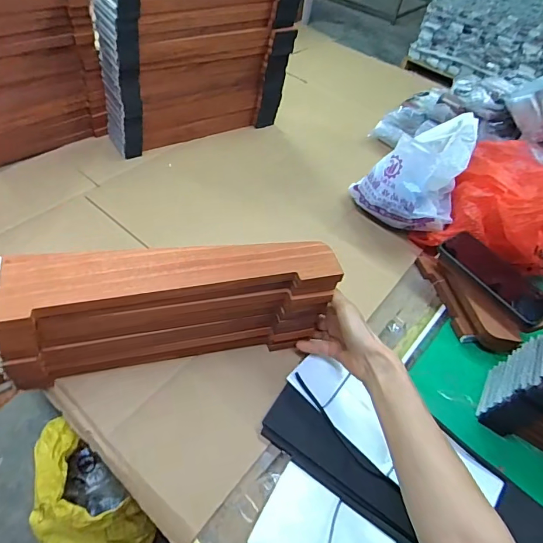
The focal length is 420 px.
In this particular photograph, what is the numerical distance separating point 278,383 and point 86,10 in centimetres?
64.3

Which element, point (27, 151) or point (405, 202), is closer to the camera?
point (405, 202)

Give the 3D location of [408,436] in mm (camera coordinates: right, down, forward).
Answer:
(121, 146, 396)

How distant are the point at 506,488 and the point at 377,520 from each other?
0.157m

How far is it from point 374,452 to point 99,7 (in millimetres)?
706

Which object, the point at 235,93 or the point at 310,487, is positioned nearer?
the point at 310,487

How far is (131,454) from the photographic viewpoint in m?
0.466

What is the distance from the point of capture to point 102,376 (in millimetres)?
520

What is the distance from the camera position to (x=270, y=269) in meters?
0.461

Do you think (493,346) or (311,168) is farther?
(311,168)

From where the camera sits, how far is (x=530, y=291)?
72.1 centimetres

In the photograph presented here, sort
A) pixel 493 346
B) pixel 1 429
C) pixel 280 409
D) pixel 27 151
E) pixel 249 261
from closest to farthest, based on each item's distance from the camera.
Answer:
pixel 249 261
pixel 280 409
pixel 493 346
pixel 27 151
pixel 1 429

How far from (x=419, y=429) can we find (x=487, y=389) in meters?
0.235

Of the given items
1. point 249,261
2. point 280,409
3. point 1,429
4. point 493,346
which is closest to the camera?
point 249,261

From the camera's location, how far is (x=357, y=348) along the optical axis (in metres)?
0.469

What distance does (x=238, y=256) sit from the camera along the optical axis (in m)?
0.460

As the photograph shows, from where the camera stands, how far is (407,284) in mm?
689

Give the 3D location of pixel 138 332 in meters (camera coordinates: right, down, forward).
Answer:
(-0.154, 0.069, 0.484)

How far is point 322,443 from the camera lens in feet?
1.603

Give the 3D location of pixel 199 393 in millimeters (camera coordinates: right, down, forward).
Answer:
(-91, 150, 531)

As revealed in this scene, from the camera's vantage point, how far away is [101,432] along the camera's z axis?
47.2cm

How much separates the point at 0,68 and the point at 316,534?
0.778 m

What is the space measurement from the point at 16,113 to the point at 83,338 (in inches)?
19.02
